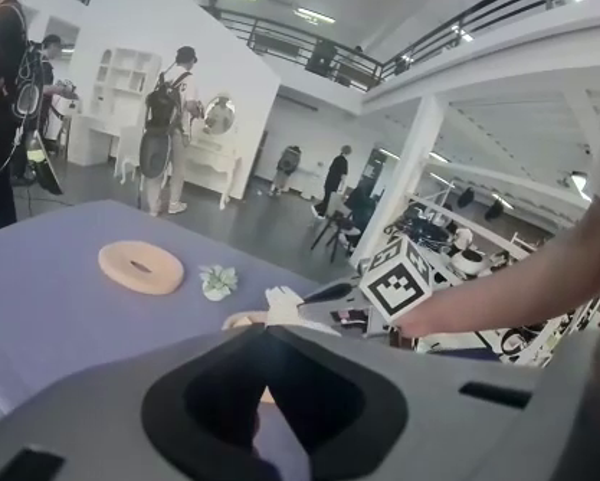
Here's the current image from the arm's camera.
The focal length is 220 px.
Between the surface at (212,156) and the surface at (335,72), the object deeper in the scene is the surface at (335,72).
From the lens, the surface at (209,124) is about 2.77 meters away.
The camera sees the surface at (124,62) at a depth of 1.94 meters.
